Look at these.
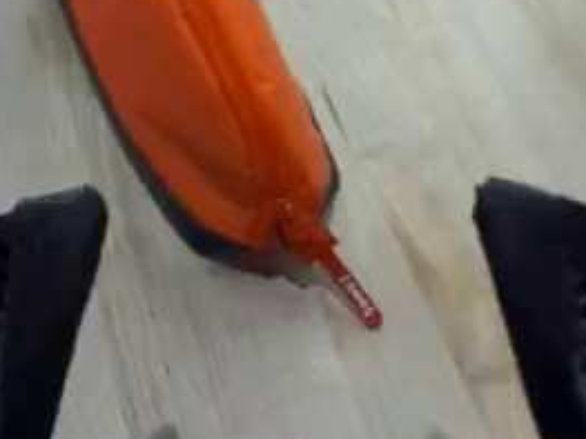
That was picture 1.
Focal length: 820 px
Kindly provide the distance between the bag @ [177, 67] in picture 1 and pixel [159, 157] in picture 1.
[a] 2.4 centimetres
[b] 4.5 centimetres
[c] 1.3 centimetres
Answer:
b
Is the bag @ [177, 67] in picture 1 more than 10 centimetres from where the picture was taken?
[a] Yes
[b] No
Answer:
a
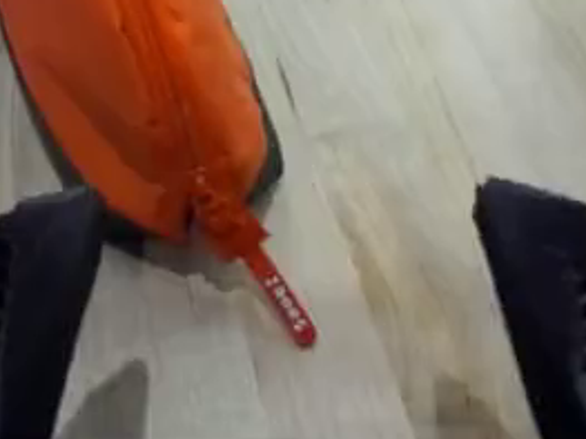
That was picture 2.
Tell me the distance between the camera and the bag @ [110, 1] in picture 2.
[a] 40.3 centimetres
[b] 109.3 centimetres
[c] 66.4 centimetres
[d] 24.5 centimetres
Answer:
d
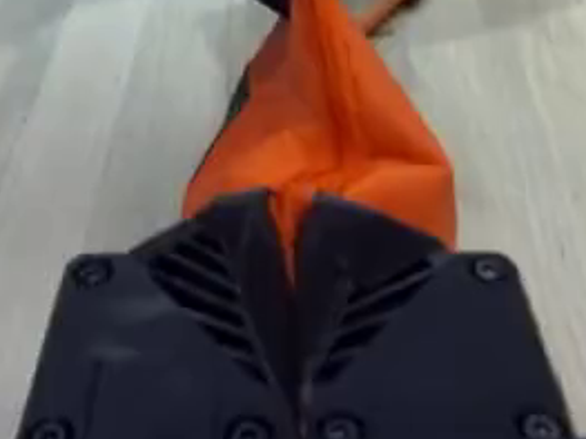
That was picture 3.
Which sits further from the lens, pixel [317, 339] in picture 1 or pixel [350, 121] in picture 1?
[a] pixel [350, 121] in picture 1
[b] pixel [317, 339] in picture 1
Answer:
a
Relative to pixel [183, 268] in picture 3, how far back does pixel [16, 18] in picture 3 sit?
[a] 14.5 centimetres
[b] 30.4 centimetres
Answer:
b
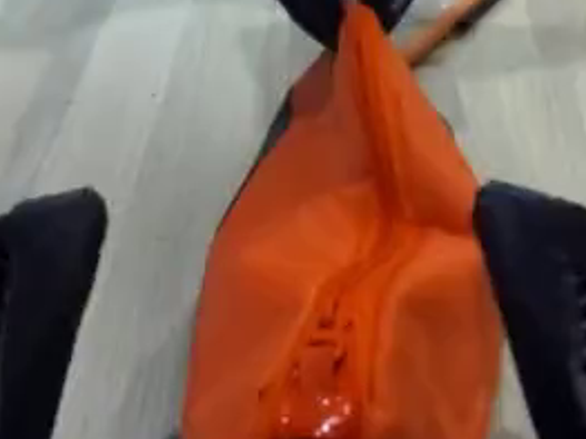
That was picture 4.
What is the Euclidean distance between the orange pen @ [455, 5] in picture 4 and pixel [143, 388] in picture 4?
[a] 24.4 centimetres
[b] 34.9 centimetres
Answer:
a
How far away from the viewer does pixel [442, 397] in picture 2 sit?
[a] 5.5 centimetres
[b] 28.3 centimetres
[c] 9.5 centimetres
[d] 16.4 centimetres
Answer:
b
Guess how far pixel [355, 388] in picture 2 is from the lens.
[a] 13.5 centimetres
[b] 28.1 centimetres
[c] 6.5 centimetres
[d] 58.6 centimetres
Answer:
b
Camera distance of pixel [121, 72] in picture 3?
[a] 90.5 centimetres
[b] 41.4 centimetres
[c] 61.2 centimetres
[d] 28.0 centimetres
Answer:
b
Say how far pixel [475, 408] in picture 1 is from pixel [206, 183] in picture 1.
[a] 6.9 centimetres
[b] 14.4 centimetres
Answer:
b
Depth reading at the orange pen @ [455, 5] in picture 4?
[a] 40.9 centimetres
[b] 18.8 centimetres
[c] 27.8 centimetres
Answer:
a
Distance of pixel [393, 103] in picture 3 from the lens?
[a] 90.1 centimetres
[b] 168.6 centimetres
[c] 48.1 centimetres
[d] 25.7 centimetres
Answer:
d
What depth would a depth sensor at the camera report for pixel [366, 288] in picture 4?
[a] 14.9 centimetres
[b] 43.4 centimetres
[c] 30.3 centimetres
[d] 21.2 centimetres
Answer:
d
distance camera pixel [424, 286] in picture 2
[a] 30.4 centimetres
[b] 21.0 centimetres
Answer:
a
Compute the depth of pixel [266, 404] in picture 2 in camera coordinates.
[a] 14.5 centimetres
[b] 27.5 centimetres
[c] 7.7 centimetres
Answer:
b
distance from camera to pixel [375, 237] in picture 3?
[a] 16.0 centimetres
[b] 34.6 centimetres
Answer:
a
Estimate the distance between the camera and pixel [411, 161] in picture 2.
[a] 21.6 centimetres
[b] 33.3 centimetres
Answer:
b
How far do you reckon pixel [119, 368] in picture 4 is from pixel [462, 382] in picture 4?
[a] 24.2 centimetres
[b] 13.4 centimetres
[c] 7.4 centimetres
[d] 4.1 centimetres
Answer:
b
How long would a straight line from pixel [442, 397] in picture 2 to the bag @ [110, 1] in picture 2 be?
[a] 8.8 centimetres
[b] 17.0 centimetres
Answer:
b
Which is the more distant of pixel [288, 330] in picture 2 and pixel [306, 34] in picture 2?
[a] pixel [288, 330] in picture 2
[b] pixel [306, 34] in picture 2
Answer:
b
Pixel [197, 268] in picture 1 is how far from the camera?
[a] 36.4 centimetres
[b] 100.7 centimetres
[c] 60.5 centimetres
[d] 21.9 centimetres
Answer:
a
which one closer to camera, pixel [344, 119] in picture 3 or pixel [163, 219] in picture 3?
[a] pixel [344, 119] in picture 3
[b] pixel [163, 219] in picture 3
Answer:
a
